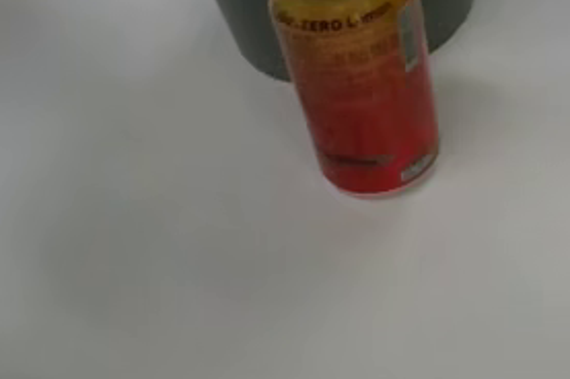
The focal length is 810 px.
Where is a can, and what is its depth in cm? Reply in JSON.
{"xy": [348, 13], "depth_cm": 33.2}
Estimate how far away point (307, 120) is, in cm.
39.3
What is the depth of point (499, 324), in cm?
36.0
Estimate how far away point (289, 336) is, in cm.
38.1
